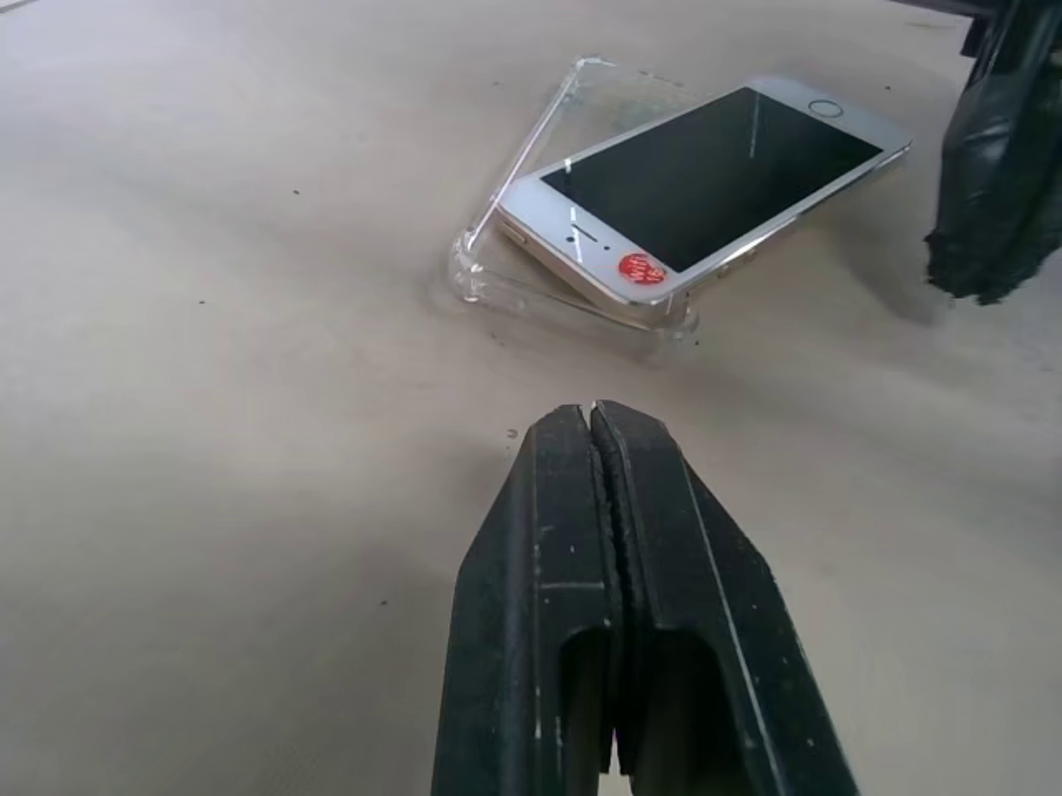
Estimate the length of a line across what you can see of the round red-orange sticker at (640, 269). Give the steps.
Actual size: about 1.0 cm
Opposite edges: (619, 269), (662, 269)
Size in the image = 662 - 619 = 43 px
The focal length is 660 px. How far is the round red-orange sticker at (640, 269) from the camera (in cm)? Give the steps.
Depth = focal length * actual size / size in the image = 660 * 1.0 / 43 = 15.3 cm
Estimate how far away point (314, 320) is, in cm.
14.0
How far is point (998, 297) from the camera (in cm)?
15.4
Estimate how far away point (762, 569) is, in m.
0.064
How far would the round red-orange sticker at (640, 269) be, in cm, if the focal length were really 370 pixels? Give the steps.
Depth = focal length * actual size / size in the image = 370 * 1.0 / 43 = 8.6 cm
